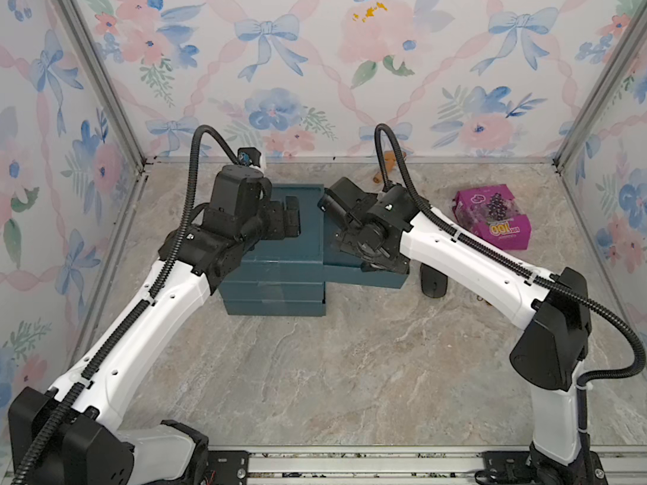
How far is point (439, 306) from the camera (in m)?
0.963
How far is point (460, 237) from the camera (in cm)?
55.3
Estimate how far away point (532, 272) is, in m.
0.514
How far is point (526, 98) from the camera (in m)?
1.125
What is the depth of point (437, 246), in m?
0.551
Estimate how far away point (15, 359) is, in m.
0.780
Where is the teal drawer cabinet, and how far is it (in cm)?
(280, 278), 81.9 cm
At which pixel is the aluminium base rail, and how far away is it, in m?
(445, 481), 0.766 m
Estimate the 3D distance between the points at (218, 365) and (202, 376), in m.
0.035
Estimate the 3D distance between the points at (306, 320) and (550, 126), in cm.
83.7
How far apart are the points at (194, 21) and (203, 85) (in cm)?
16.3
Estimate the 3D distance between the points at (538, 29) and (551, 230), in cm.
47.2
